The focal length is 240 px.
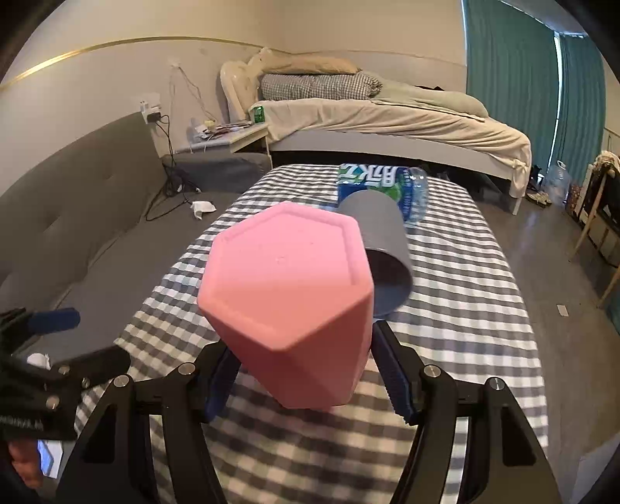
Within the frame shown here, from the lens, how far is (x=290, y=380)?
0.245 feet

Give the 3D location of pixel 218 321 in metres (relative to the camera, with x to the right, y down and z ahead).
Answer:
(-0.025, 0.017, 0.061)

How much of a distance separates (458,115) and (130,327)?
5.746 feet

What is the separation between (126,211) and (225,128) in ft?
2.495

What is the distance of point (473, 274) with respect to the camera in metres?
0.211

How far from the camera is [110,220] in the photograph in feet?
2.144

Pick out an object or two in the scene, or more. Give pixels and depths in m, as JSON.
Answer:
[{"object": "checked-cloth desk", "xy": [465, 310], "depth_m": 0.180}, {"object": "pink hexagonal plastic cup", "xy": [287, 306], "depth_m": 0.060}]

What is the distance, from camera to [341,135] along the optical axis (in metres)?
1.341

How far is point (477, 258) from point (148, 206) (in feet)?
3.600

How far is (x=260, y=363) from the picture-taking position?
68 mm

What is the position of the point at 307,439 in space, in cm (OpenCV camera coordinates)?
(-0.2, 11.1, 11.9)

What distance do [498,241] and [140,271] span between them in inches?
64.01

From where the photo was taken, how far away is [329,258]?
6.7 cm

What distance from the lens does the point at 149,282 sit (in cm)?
52.6

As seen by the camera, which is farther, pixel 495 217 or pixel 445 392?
pixel 495 217

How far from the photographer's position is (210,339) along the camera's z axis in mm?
177

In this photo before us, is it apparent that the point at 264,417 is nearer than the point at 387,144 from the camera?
Yes

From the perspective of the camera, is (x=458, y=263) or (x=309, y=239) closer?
(x=309, y=239)
